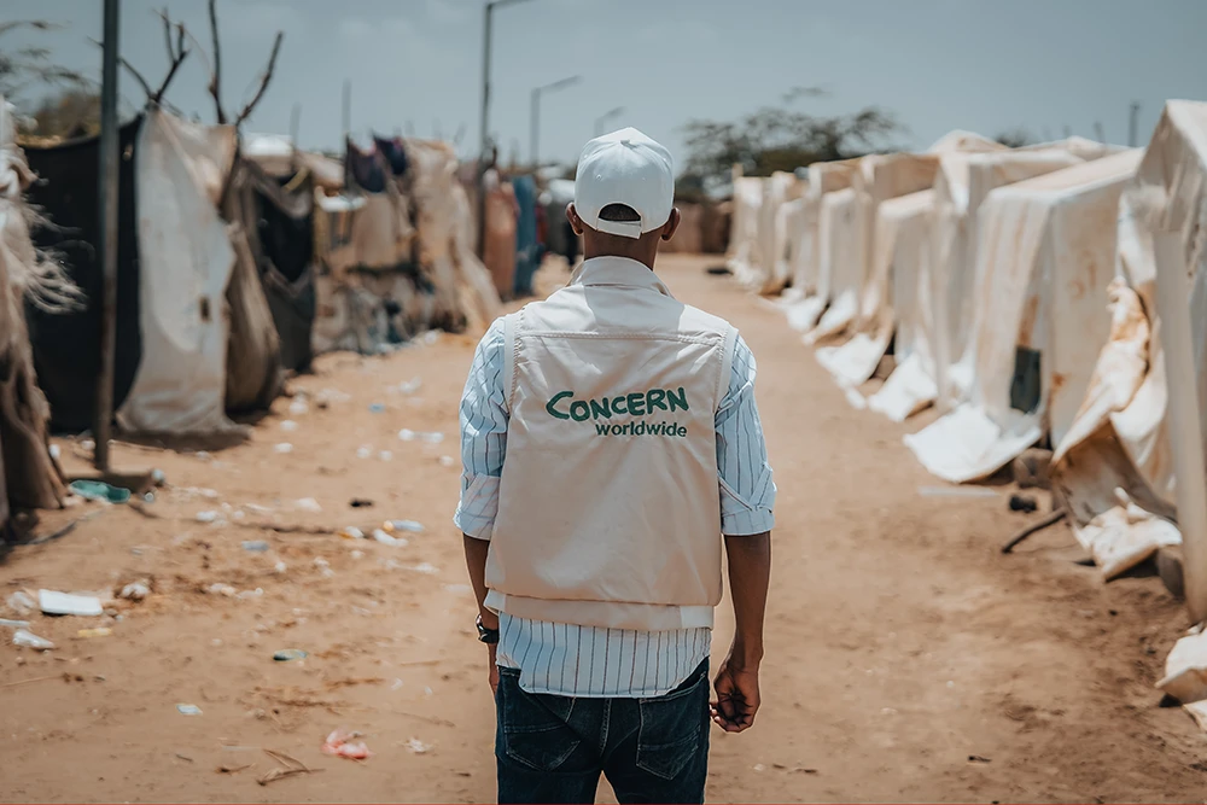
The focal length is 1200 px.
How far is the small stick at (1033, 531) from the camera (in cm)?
621.5
